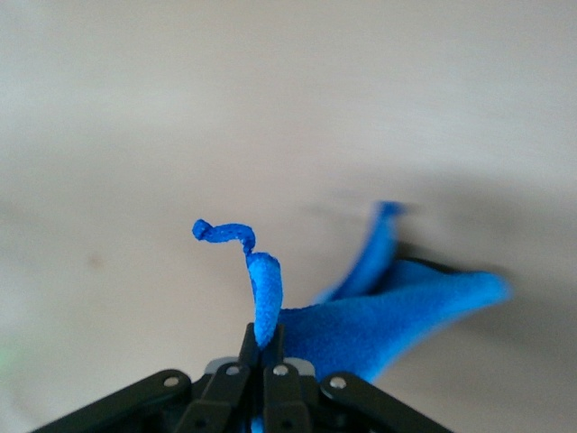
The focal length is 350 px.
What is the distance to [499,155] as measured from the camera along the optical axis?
277 mm

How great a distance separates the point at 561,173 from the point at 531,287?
9.2 centimetres

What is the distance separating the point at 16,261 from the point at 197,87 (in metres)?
0.527

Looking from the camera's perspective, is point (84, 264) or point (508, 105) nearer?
point (508, 105)

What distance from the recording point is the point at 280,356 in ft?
0.430

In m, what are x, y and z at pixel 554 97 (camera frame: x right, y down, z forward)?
(0.196, -0.089, 0.256)

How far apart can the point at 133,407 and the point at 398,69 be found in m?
0.307

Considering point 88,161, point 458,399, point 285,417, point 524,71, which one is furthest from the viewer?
point 88,161

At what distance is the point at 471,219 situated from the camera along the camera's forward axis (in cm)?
29.3

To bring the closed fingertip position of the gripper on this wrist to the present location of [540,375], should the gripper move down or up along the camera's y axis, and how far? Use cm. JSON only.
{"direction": "down", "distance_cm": 7.1}

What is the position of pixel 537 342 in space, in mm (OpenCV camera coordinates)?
(203, 102, 284)

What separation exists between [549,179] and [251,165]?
10.68 inches

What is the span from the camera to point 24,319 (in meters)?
0.663

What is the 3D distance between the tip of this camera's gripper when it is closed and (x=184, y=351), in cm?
36.1

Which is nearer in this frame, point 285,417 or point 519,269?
point 285,417

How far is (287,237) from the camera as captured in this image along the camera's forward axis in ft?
1.234

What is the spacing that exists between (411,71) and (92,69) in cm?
42.7

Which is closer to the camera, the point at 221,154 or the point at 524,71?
the point at 524,71

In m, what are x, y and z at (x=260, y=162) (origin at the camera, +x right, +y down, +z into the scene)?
(-0.033, -0.060, 0.379)

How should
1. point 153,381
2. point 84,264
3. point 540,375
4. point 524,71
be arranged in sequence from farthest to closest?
point 84,264
point 540,375
point 524,71
point 153,381

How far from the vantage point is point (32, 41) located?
531 mm

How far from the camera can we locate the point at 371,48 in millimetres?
310

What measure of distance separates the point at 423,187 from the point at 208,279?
27.5 cm

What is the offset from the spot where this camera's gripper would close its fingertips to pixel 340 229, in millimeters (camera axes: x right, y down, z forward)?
(60, -48, 184)

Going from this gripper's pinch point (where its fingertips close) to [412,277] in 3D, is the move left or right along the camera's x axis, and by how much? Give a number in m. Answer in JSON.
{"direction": "right", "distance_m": 0.116}

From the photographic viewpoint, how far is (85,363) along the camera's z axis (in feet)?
1.937

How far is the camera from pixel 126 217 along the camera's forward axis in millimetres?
490
